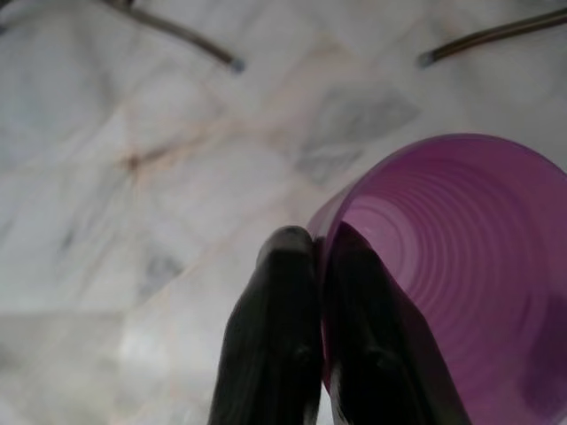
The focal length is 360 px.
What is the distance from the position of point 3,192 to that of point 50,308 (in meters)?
0.300

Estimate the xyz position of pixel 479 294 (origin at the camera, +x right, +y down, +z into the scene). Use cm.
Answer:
(6.9, 2.9, 12.6)

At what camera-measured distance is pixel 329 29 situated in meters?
0.800

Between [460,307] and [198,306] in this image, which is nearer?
[460,307]

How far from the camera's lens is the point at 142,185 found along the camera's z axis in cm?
78.9

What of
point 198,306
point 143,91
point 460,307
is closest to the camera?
point 460,307

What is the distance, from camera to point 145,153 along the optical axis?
799 millimetres

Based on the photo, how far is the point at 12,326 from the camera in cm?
80.3

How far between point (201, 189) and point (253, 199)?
0.387 feet

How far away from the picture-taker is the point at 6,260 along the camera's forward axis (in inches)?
32.26

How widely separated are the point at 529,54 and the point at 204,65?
0.722 meters

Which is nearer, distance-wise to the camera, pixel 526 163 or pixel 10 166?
pixel 526 163

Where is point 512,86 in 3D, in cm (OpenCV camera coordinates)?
(49.6, -27.4, 77.6)

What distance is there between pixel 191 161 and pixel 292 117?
0.241 meters

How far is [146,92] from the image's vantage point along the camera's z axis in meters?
0.820

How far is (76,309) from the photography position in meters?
0.781

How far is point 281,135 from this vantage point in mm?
776

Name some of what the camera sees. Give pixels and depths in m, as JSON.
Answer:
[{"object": "purple plastic cup", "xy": [452, 266], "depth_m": 0.135}, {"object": "tiled floor", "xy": [134, 159], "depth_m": 0.800}]
